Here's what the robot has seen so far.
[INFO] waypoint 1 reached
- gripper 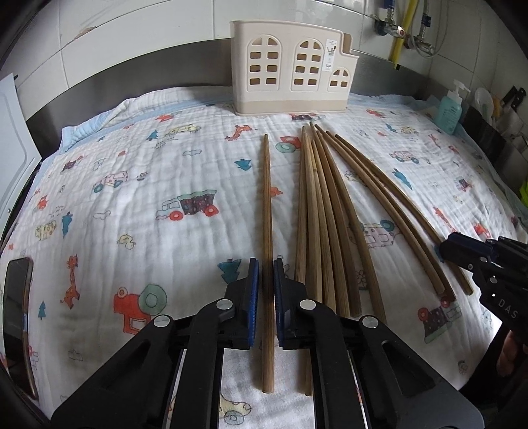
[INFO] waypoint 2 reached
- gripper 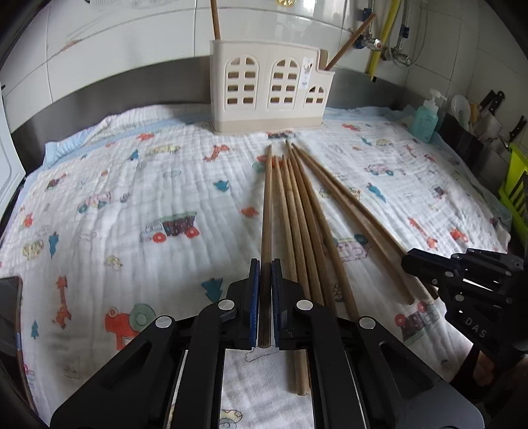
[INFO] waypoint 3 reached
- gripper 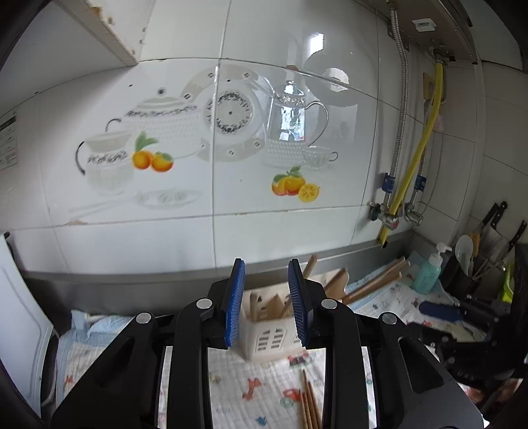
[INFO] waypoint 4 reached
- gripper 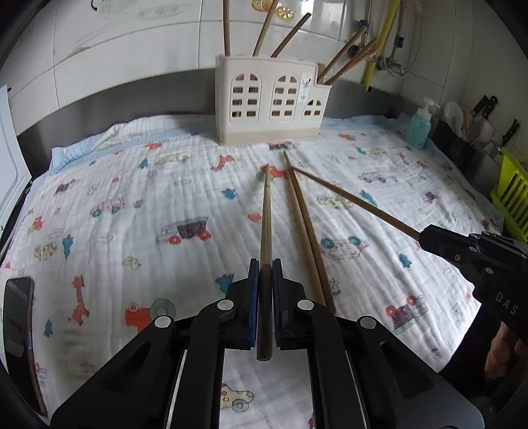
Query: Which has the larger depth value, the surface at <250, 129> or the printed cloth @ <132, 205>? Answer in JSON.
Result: {"result": "surface at <250, 129>"}
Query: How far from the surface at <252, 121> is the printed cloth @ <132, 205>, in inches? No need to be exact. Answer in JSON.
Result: {"result_in": 8}
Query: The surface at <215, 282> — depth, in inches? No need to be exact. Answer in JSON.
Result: {"result_in": 6}
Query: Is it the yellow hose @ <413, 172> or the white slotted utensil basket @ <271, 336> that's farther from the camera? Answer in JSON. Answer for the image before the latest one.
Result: {"result": "yellow hose"}
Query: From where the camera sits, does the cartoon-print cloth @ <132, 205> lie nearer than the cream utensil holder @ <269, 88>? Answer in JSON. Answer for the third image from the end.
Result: {"result": true}
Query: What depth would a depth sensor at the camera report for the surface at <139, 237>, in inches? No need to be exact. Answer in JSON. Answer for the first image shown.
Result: {"result_in": 5}
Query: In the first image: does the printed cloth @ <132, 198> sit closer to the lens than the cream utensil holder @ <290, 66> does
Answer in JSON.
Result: {"result": true}
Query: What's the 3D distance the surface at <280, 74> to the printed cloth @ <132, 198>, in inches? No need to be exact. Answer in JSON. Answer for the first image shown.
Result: {"result_in": 9}
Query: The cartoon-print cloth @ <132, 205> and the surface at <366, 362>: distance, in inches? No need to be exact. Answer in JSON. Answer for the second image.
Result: {"result_in": 9}
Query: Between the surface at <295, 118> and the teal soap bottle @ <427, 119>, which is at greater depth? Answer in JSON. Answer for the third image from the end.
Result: {"result": "teal soap bottle @ <427, 119>"}
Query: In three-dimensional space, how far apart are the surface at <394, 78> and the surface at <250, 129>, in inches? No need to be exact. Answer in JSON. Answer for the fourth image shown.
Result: {"result_in": 23}
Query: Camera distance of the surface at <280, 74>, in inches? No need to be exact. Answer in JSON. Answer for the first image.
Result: {"result_in": 9}
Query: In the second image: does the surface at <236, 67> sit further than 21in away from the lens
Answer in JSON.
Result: {"result": false}
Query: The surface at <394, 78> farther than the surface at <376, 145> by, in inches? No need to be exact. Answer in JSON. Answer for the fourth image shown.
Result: {"result_in": 3}
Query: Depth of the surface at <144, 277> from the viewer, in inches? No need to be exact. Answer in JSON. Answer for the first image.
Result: {"result_in": 5}
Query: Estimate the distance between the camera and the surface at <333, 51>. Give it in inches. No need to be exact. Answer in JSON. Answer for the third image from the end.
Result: {"result_in": 14}
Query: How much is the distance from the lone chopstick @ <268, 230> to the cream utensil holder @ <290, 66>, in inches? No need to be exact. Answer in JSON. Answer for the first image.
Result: {"result_in": 9}
